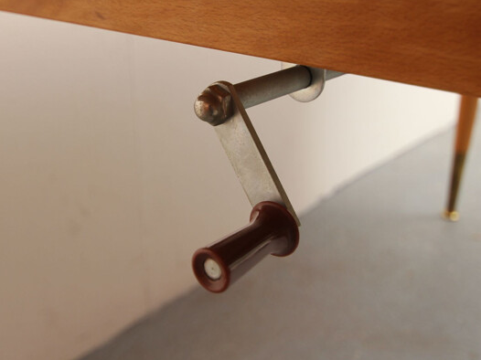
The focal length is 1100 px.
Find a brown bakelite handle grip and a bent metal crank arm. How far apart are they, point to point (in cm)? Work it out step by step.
Brown bakelite handle grip: at (246, 247), depth ≈ 60.2 cm
Bent metal crank arm: at (252, 173), depth ≈ 65.8 cm
Offset in the image plane ≈ 4.1 cm
Depth offset = 65.8 − 60.2 = 5.6 cm
Straight-line distance = √(offset in the image plane² + depth offset²) = √(4.1² + 5.6²) = 6.9 cm
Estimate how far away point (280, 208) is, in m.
0.643
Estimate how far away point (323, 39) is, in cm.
58.2
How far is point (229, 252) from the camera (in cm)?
58.7
